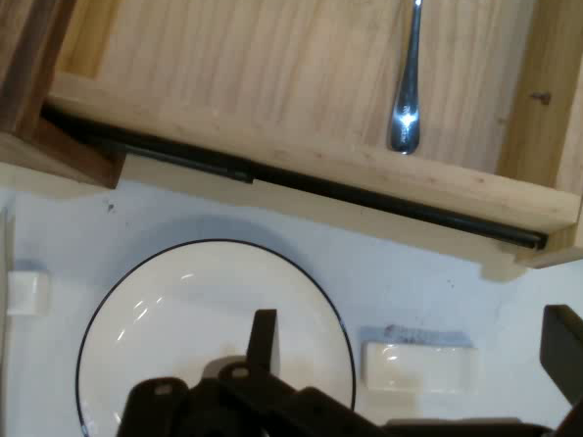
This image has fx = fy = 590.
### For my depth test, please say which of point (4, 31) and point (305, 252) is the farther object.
Point (305, 252)

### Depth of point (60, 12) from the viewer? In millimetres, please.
About 320 millimeters

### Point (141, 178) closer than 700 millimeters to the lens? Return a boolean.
True

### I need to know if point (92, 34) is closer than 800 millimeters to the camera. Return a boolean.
True

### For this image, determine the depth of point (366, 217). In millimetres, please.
About 419 millimeters

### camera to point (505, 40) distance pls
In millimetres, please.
About 412 millimeters

